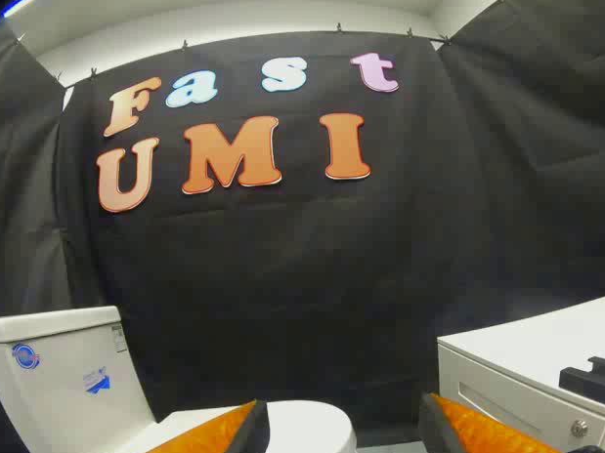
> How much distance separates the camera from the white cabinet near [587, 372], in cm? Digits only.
16.4
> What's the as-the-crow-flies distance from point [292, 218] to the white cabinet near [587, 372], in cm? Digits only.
118.7
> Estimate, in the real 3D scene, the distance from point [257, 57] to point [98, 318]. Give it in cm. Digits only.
157.5
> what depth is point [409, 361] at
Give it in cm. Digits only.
116.5
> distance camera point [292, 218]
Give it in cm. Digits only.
129.7
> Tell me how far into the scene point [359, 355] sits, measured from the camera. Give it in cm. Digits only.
118.2
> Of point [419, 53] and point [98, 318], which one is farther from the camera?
point [419, 53]
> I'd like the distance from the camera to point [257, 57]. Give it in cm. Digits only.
146.6
